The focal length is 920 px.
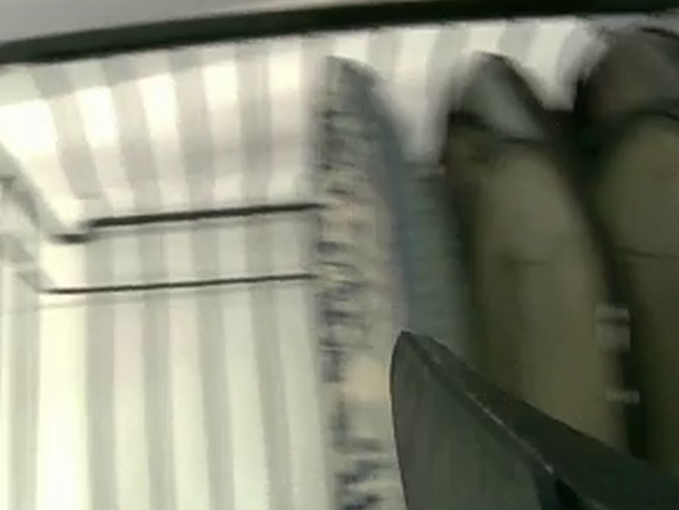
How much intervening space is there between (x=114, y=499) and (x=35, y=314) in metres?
0.10

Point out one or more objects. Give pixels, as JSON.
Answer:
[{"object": "blue-flowered plate", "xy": [358, 376]}]

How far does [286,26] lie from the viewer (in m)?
0.34

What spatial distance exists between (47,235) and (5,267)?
27 mm

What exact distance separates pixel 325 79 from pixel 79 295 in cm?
17.9

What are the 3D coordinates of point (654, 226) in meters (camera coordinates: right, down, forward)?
(0.094, -0.009, 0.293)

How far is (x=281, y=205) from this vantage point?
1.566 feet

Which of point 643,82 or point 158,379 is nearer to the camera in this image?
point 643,82

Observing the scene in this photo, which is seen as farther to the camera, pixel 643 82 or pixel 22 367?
pixel 22 367

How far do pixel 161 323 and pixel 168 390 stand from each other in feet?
0.11

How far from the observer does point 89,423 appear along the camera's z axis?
1.413 feet

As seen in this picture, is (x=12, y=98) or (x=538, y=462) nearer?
(x=538, y=462)

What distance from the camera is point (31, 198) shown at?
18.35 inches

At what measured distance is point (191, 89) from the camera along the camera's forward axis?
1.629 feet

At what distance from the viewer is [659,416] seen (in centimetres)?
26.6

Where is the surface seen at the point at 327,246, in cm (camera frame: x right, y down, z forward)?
(-0.7, -0.4, 43.5)

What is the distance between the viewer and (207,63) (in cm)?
50.3

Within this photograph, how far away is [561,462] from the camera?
9.6 centimetres
